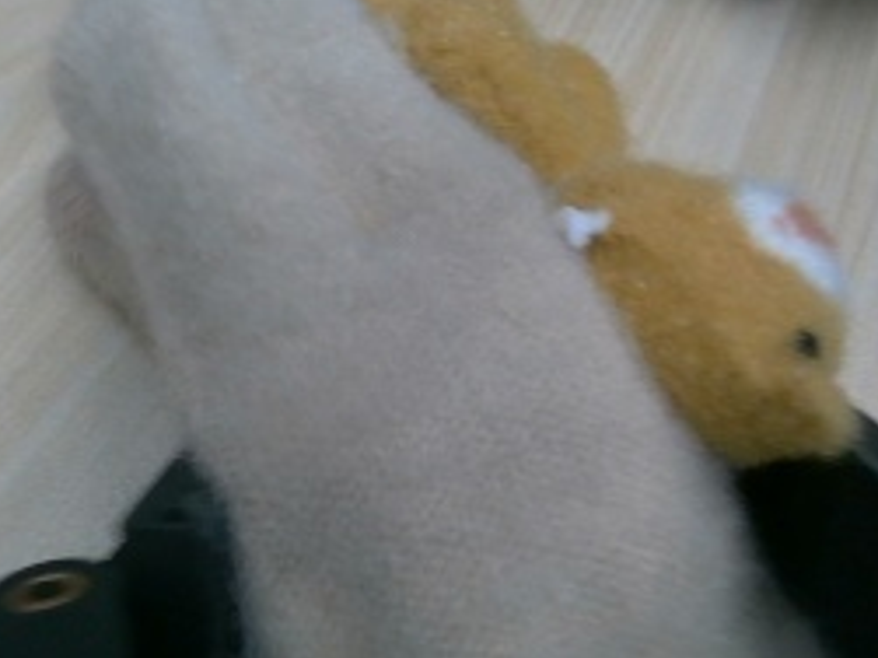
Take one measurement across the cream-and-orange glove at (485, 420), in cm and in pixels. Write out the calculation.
Actual size ≈ 4.6 cm
Edges: (245, 594), (617, 326)
Size in pixels = √((617 - 245)² + (594 - 326)²) = 458 px
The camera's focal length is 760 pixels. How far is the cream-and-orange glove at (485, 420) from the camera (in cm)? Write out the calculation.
Distance from the camera = focal length · actual size / size in pixels = 760 · 4.6 / 458 = 7.6 cm
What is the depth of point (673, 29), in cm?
16.9
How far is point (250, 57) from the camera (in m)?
0.09
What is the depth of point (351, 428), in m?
0.07
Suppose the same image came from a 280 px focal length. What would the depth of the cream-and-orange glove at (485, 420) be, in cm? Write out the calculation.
Distance from the camera = focal length · actual size / size in pixels = 280 · 4.6 / 458 = 2.8 cm
